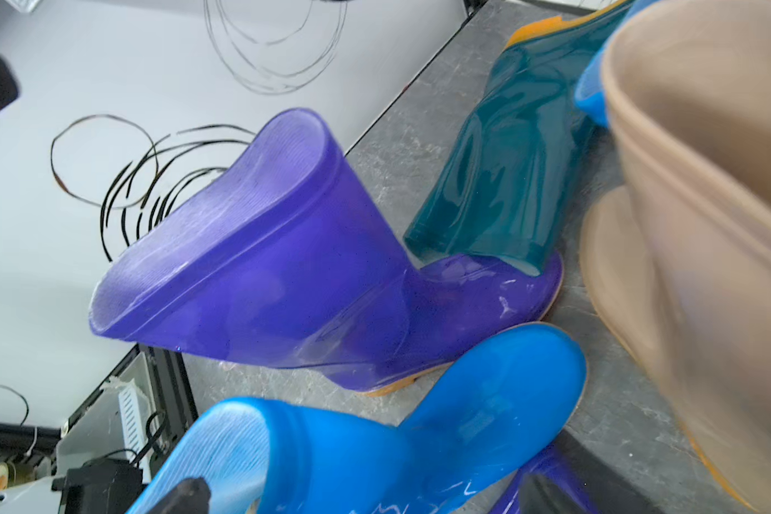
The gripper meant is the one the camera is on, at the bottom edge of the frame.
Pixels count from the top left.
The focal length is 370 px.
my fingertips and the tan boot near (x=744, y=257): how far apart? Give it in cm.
About 11.2 cm.
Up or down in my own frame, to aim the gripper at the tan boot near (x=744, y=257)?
Up.
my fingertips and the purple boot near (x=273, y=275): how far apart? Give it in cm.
About 12.6 cm.
